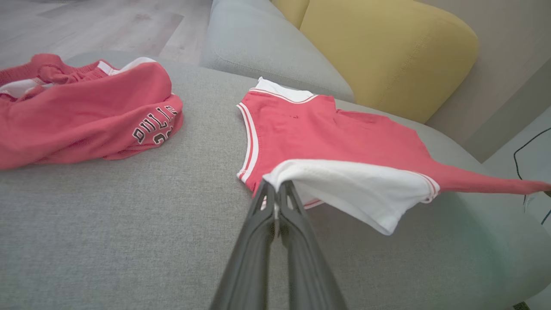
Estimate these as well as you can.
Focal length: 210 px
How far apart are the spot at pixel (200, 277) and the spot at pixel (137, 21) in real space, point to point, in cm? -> Approximately 201.1 centimeters.
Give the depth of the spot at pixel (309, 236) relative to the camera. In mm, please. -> Approximately 71 millimeters.
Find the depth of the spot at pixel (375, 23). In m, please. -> Approximately 0.800 meters.
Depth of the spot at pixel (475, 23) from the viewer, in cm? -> Approximately 72.9 centimeters.
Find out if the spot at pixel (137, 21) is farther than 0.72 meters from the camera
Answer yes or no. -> Yes.
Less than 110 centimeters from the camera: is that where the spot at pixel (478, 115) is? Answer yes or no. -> Yes.
